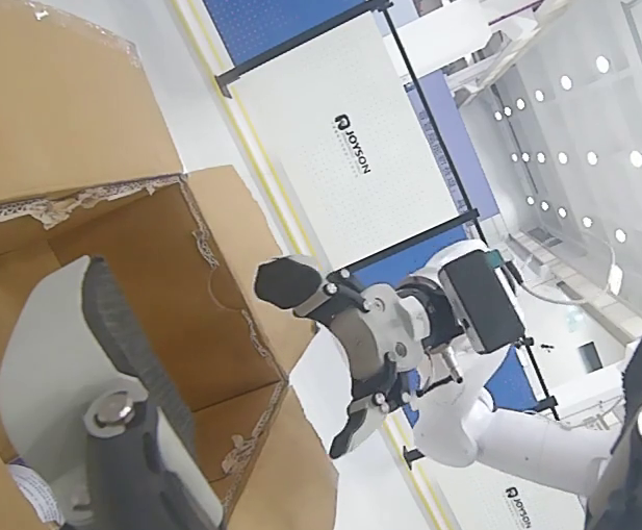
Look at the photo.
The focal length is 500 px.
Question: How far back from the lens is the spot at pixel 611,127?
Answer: 623.0 cm

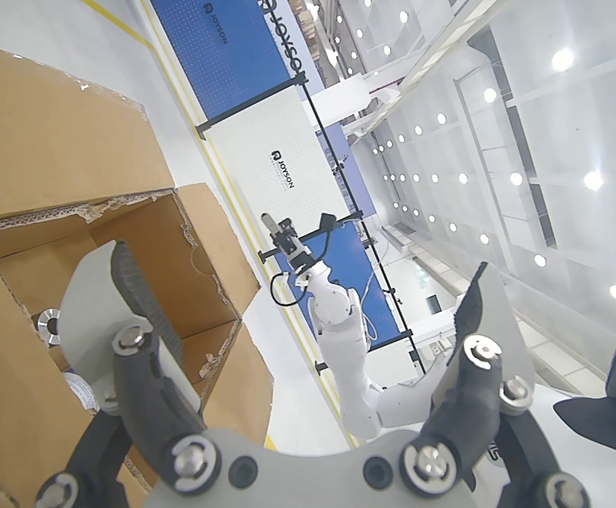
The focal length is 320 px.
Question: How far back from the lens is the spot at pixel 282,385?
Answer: 267.6 cm

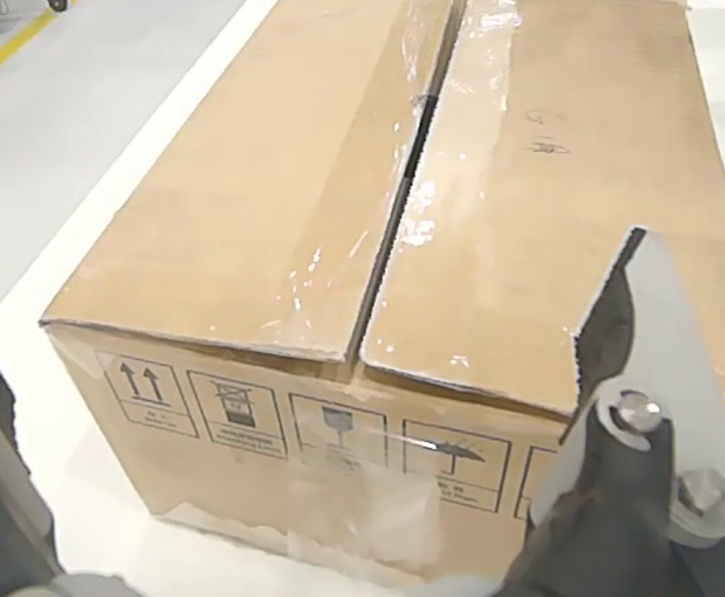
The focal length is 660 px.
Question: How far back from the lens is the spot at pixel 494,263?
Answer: 24.4 cm

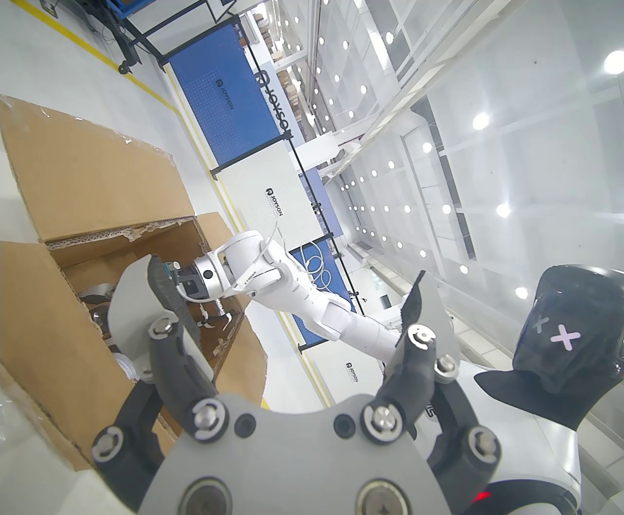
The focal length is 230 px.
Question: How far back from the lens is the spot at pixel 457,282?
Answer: 592.9 cm

